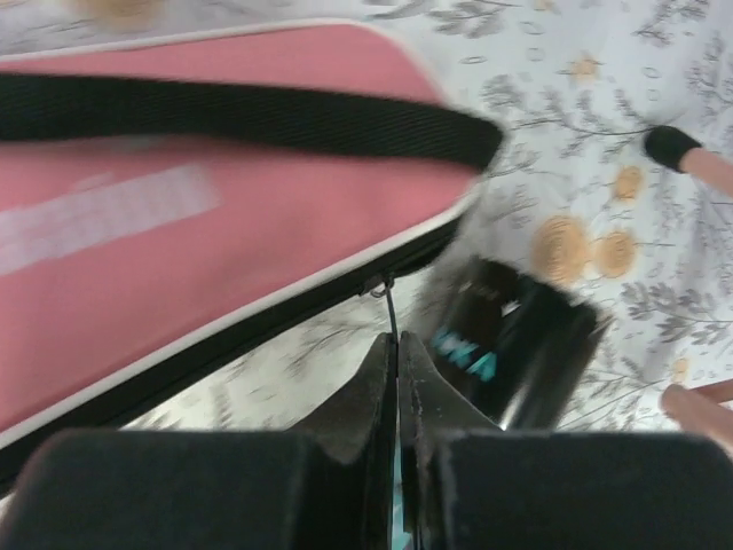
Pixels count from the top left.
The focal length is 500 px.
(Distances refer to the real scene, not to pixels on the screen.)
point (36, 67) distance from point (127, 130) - 1.7 inches.
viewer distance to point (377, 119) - 6.7 inches.
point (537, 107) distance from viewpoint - 9.2 inches.
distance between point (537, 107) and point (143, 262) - 7.3 inches.
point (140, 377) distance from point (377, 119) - 4.3 inches.
